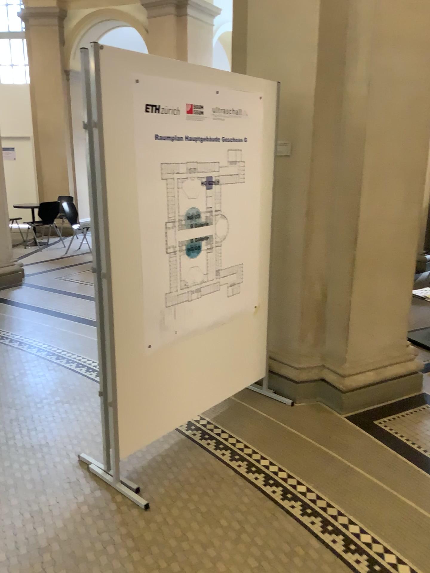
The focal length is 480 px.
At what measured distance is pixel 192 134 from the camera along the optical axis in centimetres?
223

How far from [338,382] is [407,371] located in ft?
1.78

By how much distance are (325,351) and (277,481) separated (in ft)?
3.34

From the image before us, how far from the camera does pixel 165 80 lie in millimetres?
2059

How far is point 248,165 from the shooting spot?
2.60m

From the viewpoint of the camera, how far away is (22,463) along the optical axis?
2455mm

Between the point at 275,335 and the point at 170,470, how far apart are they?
3.69 ft

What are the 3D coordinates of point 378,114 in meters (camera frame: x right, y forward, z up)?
(0.91, 2.65, 0.95)

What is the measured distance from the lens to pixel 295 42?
8.89 ft

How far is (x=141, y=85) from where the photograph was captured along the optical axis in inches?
77.4

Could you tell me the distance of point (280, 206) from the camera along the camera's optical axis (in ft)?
9.60

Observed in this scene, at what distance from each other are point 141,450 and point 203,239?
1136 millimetres

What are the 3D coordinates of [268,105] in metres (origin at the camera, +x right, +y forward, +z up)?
(0.29, 2.63, 0.99)

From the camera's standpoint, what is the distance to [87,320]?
4.56 meters

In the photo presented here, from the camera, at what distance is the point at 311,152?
2809 mm

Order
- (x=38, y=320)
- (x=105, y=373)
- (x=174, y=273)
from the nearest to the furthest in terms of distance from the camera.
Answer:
(x=105, y=373), (x=174, y=273), (x=38, y=320)

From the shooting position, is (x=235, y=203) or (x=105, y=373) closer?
(x=105, y=373)

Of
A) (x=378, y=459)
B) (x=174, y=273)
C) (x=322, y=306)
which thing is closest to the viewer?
(x=174, y=273)

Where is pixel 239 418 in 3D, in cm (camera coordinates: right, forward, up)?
(14, 287, -81)

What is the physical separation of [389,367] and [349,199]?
1166mm

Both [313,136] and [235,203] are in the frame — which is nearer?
[235,203]

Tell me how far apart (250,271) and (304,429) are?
0.98 meters
